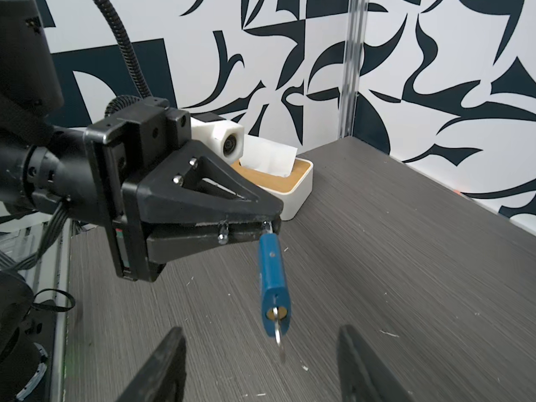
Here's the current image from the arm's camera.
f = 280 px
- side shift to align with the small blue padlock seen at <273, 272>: Right: 6 mm
